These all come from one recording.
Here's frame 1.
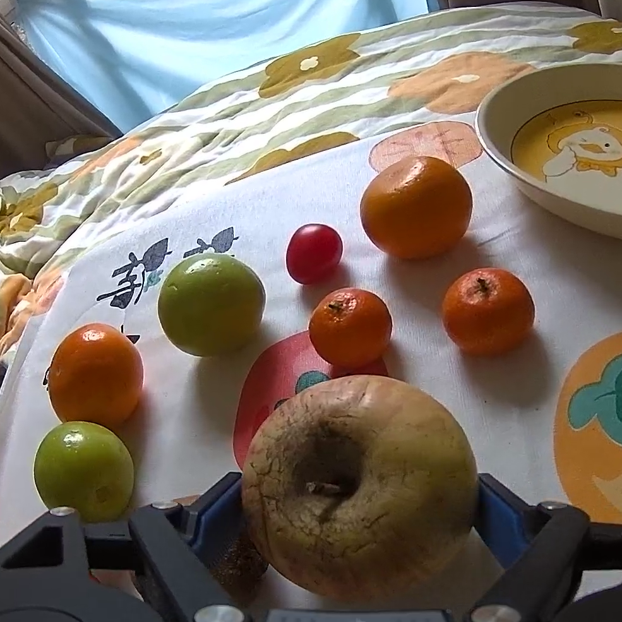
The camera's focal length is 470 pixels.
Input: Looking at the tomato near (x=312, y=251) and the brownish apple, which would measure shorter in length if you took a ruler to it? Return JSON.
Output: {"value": "tomato"}
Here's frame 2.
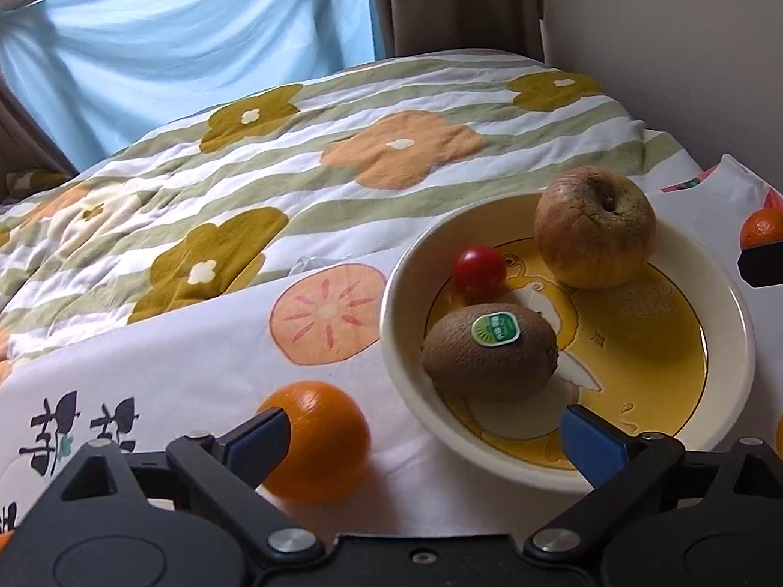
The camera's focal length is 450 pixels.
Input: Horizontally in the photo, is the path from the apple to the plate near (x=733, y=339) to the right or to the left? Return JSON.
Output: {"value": "right"}
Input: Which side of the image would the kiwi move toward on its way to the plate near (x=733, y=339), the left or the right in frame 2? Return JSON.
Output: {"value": "right"}
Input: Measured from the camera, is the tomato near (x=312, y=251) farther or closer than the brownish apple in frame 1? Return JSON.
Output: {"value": "farther"}
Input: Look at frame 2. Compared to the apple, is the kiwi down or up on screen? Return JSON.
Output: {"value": "down"}
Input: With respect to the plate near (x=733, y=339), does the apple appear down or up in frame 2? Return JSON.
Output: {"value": "up"}
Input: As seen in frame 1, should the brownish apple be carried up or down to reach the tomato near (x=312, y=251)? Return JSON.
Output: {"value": "up"}
